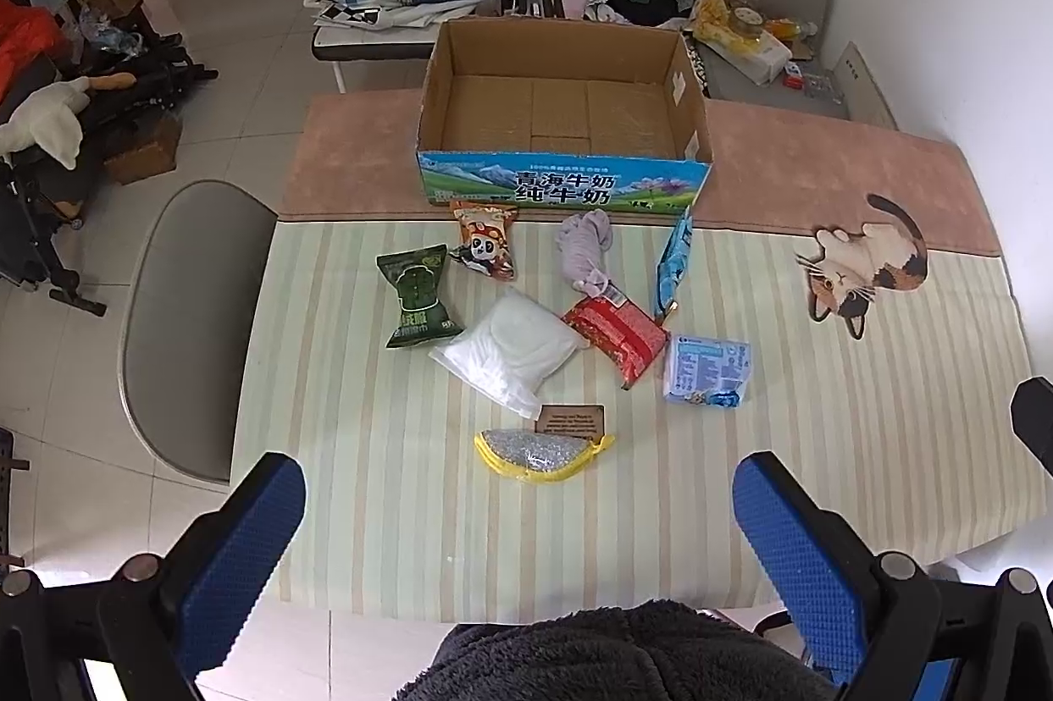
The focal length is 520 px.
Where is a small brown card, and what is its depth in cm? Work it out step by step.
Position in the image: (572, 418)
Edge pixels: (535, 422), (604, 424)
Size in pixels = √((604 − 535)² + (424 − 422)²) = 69 px
Physical size ≈ 7.6 cm
Depth = focal length × physical size ÷ size in pixels = 520 × 7.6 ÷ 69 = 57.3 cm
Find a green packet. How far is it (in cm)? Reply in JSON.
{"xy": [415, 297], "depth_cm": 55.5}
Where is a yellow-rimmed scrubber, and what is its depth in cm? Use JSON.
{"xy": [540, 456], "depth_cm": 51.3}
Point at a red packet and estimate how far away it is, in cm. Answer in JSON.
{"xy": [617, 335], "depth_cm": 55.4}
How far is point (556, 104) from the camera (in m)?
0.72
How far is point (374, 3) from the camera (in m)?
1.18
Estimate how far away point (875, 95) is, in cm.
102.3
